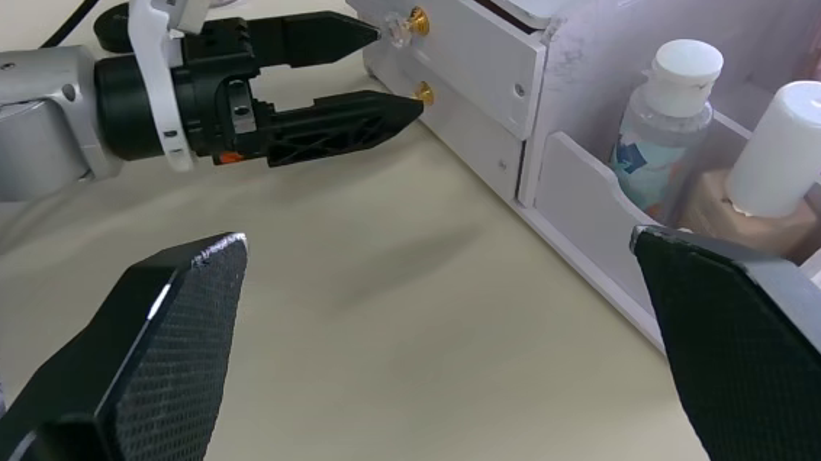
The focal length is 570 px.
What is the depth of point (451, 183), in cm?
31.8
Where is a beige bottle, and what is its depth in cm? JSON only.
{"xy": [752, 205], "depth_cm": 20.2}
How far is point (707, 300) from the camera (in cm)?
7.9
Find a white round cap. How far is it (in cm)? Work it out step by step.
Pixel: (686, 64)
Edge pixels: (671, 115), (696, 41)
Size in the image = √((696 - 671)² + (115 - 41)²) = 78 px
Physical size ≈ 2.9 cm
Distance = focal length × physical size / size in the image = 570 × 2.9 / 78 = 21.2 cm
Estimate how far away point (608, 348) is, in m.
0.249
